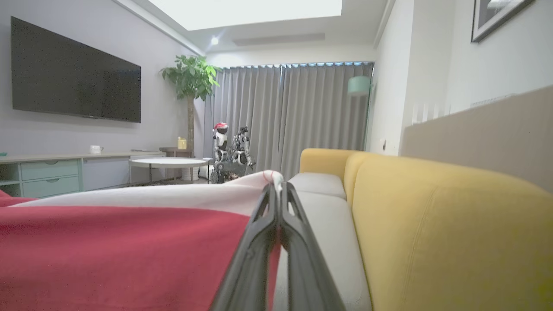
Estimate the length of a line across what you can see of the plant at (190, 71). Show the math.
True size ~ 61.7 cm
Opposite edges: (189, 97), (191, 56)
Apparent size = sqrt((191 - 189)**2 + (97 - 56)**2) = 41 px
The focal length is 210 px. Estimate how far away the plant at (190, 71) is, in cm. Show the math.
Distance from the camera = focal length * true size / apparent size = 210 * 61.7 / 41 = 316.0 cm
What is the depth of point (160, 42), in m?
3.05
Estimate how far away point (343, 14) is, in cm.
267.1
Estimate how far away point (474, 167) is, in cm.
71.2
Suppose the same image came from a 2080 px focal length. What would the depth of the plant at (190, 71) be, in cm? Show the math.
Distance from the camera = focal length * true size / apparent size = 2080 * 61.7 / 41 = 3130.1 cm
